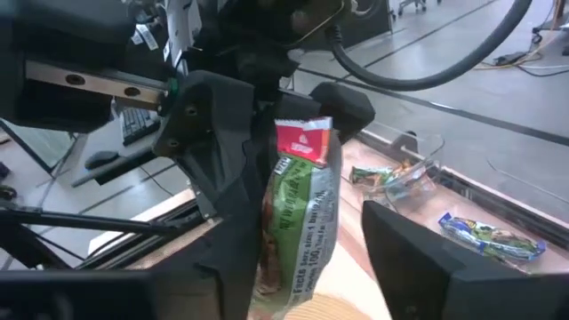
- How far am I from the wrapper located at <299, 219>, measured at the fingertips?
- The wrapper located at <299, 219> is located 1.8 centimetres from the end effector's fingertips.
